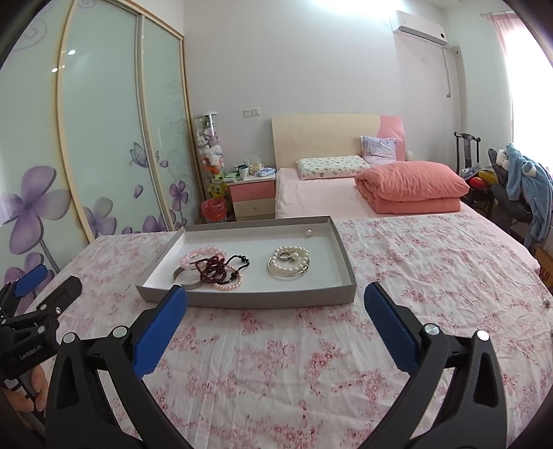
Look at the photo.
- What's the range from the camera to the grey tray at x=249, y=299? (in m)
= 0.26
- What depth does the camera see the pearl coil at x=289, y=266 at? (in m)
= 0.35
- From this vantage point, how far off is the floral cloth at x=397, y=276? (in m)
= 0.29
- How distant is the grey tray at x=249, y=299 from the spot at pixel x=188, y=121? (in m)
= 2.33
- Which is nearer to the camera, would you say: the spot at pixel x=188, y=121 or the spot at pixel x=198, y=294?
= spot at pixel x=198, y=294
- Which is closer: the spot at pixel x=193, y=200, the spot at pixel x=113, y=203?
= spot at pixel x=113, y=203
- At what distance from the camera does the spot at pixel x=418, y=361 appear? (in m)
= 0.05
- Compute the norm of the vector from the floral cloth at x=397, y=276 to the pearl coil at x=289, y=266. (in m)
= 0.18
